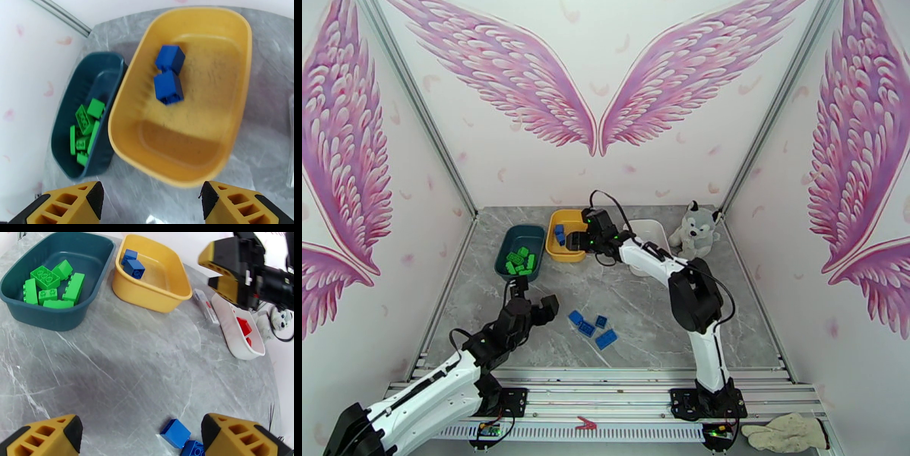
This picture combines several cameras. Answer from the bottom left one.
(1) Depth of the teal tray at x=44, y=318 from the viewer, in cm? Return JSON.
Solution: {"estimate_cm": 16.3}
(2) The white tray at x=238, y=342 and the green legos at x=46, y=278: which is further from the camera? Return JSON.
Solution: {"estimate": "white tray"}
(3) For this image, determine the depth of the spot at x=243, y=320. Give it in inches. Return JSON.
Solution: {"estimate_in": 13.0}
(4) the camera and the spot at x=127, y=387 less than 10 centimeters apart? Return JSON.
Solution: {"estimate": false}
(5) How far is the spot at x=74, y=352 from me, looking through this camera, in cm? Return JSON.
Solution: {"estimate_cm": 20.4}
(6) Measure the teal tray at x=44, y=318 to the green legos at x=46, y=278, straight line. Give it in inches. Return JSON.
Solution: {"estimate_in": 4.3}
